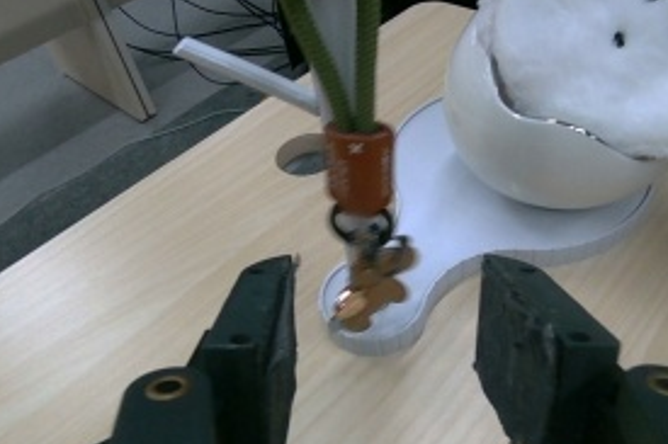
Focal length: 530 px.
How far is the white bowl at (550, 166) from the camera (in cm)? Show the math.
True size ≈ 10.8 cm
Opposite edges: (447, 80), (615, 200)
Apparent size = √((615 − 447)² + (200 − 80)²) = 206 px
Depth = focal length × true size ÷ apparent size = 530 × 10.8 ÷ 206 = 27.8 cm
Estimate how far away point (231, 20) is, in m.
1.937
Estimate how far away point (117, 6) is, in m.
1.402
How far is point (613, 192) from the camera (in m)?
0.265
